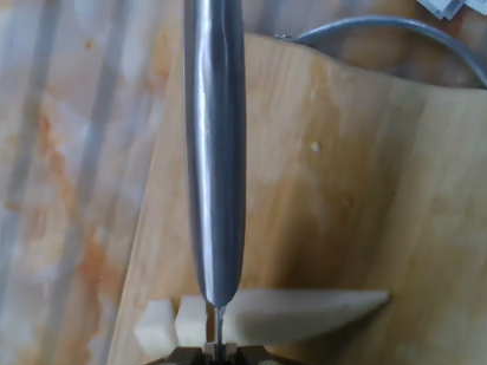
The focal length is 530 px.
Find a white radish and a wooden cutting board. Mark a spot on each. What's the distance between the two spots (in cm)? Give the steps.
White radish: at (274, 317), depth ~ 29.0 cm
Wooden cutting board: at (419, 181), depth ~ 29.9 cm
Gap across the image ~ 11.0 cm
Depth gap = 29.9 - 29.0 = 0.9 cm
Total distance = sqrt(gap across the image**2 + depth gap**2) = sqrt(11.0**2 + 0.9**2) = 11.0 cm
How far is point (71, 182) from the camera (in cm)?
32.9
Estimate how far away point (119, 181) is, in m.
0.326
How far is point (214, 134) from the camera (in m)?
0.146
